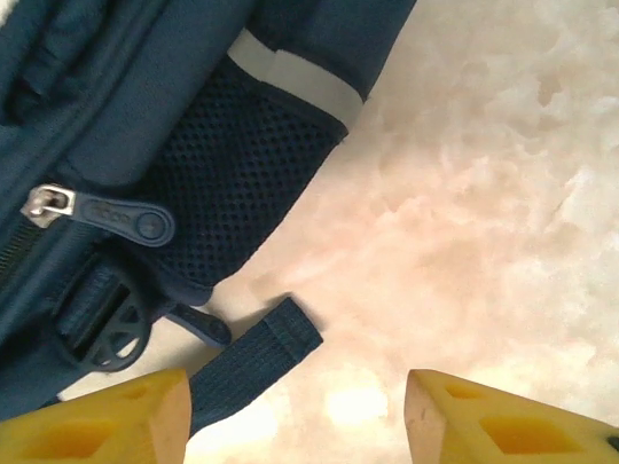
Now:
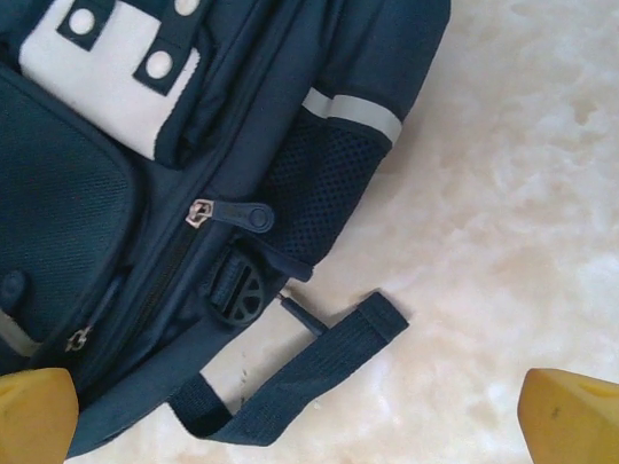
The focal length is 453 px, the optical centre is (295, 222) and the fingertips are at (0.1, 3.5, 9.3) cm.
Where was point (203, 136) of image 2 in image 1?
[58, 80]
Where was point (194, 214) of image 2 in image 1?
[38, 208]
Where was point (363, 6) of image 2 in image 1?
out of view
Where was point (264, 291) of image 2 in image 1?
[144, 324]
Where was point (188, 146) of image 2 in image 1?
[30, 92]
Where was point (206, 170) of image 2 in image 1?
[62, 134]
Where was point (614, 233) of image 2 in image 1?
[546, 234]
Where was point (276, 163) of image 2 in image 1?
[176, 134]
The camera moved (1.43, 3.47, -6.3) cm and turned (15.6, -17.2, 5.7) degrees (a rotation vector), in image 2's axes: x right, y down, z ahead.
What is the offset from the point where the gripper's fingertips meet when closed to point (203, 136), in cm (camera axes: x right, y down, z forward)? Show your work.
Match in image 1: (58, 80)
Lens distortion: small
Without the rotation = (58, 80) rotated by (-15.6, 17.2, -5.7) degrees = (212, 230)
Shift in y = 230 - 136 = 94 px
Pixels from centre = 230 - 222 = 8 px
Depth = (focal length · move down - pixels from centre · move ahead) / shift = (453 · 3.47 - 8 · (-6.3)) / 94 = (1571.91 - (-50.4)) / 94 = 1622.31 / 94 = 17.3 cm
Right of the camera = (x - centre x) · depth / focal length = (203 - 295) · 17.3 / 453 = -3.5 cm
Down from the camera = (y - centre y) · depth / focal length = (136 - 222) · 17.3 / 453 = -3.3 cm
Offset = (right, down, depth) - fingertips = (-3.5, -3.3, 17.3) - (0.1, 3.5, 9.3) = (-3.6, -6.8, 8.0) cm
If I closed now, would that point be between the fingertips? no
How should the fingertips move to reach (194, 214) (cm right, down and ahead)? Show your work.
Match in image 1: (38, 208)
Lens distortion: small
Without the rotation = (38, 208) rotated by (-15.6, 17.2, -5.7) degrees = (196, 346)
Shift in y = 346 - 214 = 132 px
Pixels from centre = 346 - 222 = 124 px
Depth = (focal length · move down - pixels from centre · move ahead) / shift = (453 · 3.47 - 124 · (-6.3)) / 132 = (1571.91 - (-781.2)) / 132 = 2353.11 / 132 = 17.8 cm
Right of the camera = (x - centre x) · depth / focal length = (194 - 295) · 17.8 / 453 = -4.0 cm
Down from the camera = (y - centre y) · depth / focal length = (214 - 222) · 17.8 / 453 = -0.3 cm
Offset = (right, down, depth) - fingertips = (-4.0, -0.3, 17.8) - (0.1, 3.5, 9.3) = (-4.1, -3.8, 8.5) cm
If I closed now, would that point be between the fingertips? no
